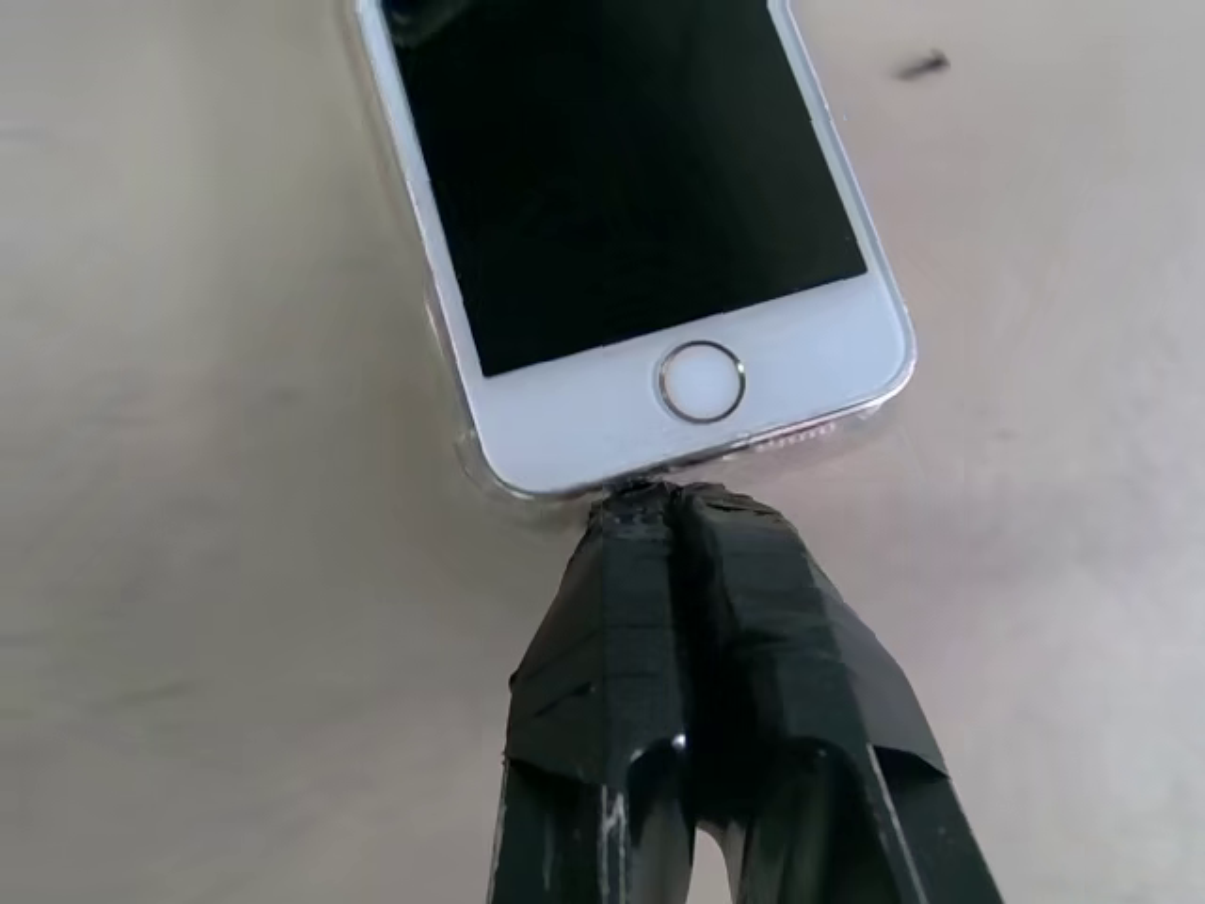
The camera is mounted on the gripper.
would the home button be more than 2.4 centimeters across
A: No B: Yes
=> A
